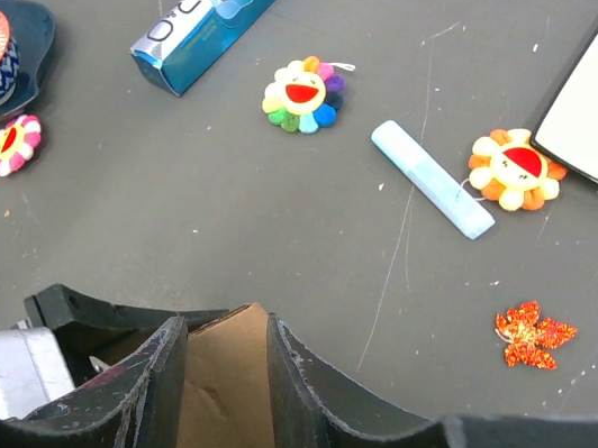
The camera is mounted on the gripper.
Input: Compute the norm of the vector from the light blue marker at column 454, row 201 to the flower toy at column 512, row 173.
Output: 44 millimeters
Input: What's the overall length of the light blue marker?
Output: 117 millimeters
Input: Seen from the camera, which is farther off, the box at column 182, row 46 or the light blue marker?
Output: the box
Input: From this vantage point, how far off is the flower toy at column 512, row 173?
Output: 322 millimeters
